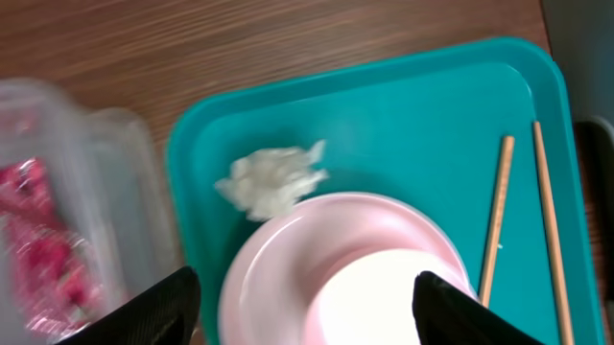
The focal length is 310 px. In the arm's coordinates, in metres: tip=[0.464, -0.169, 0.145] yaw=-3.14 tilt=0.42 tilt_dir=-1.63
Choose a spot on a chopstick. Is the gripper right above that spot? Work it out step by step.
Chopstick: at (566, 330)
Where the gripper would land: (301, 213)
Error right in the image ≈ 0.218 m
Error up in the image ≈ -0.097 m
Image right, in the arm's axes = (cos(yaw), sin(yaw)) = (cos(-3.14), sin(-3.14)) = (-1.000, -0.002)
Image up, in the arm's axes = (-sin(yaw), cos(yaw)) = (0.002, -1.000)
Move = error right · image right + error up · image up = 0.218 · (-1.000, -0.002) + (-0.097) · (0.002, -1.000) = (-0.218, 0.097) m
New position = tip + move = (0.464, -0.169) + (-0.218, 0.097) = (0.246, -0.072) m
Length of the move = √((-0.218)² + 0.097²) = 0.239 m
Lined up (within 0.02 m)? 0.239 ≥ 0.02, so no
